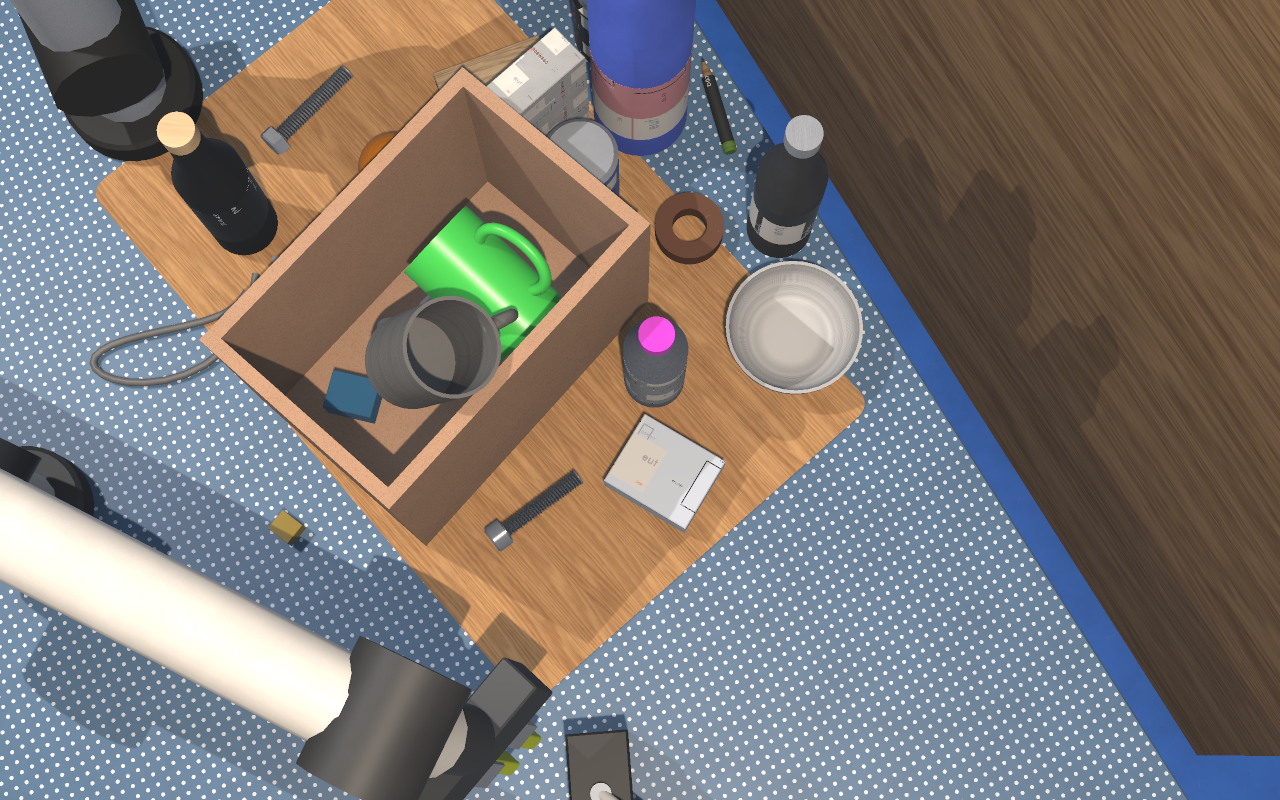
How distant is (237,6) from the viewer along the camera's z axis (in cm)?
153.0

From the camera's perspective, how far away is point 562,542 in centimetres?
141.8

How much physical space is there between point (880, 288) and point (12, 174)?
3.759 ft

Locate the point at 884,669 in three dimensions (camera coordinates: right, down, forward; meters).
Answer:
(0.214, 0.236, 1.397)

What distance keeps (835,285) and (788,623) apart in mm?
305

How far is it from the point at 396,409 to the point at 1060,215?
26.63 inches

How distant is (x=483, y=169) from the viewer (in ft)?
4.774

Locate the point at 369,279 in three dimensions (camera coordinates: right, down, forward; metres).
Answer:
(-0.239, -0.107, 1.411)

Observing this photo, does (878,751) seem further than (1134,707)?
No

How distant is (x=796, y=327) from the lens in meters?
1.457

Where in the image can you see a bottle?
[218,187]

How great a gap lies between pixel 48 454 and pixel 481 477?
1.246 ft

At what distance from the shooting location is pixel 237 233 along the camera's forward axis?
141.6 centimetres

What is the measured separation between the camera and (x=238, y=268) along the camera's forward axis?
57.94 inches

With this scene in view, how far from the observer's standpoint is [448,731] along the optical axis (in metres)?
1.031

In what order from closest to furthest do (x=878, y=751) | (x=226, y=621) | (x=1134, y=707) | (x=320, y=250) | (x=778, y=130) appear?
(x=226, y=621) < (x=320, y=250) < (x=878, y=751) < (x=1134, y=707) < (x=778, y=130)

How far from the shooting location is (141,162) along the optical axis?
4.900ft

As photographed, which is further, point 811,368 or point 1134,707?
point 1134,707
